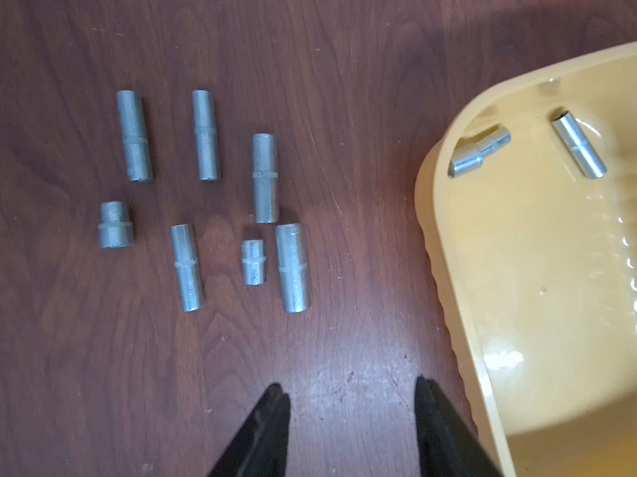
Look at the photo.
Input: If an object at the centre and the long socket seen at (182, 231) were listed from left to right, would the long socket seen at (182, 231) be listed after or before the centre object?
[A] before
[B] after
Output: A
Input: If this image were displayed mirrored, would the slim socket seen at (128, 98) show up on the right or left half?
[A] left
[B] right
Output: B
Input: For a loop over y counting down from height-1 in top-left-origin pixel coordinates, which is reached first, the slim socket seen at (128, 98) or the long socket seen at (182, 231)?
[A] the long socket
[B] the slim socket
Output: A
Input: Zoomed in at the bottom of this image and scrolling up, which of the long socket seen at (182, 231) or the slim socket seen at (128, 98) comes into view first?
[A] the slim socket
[B] the long socket
Output: B
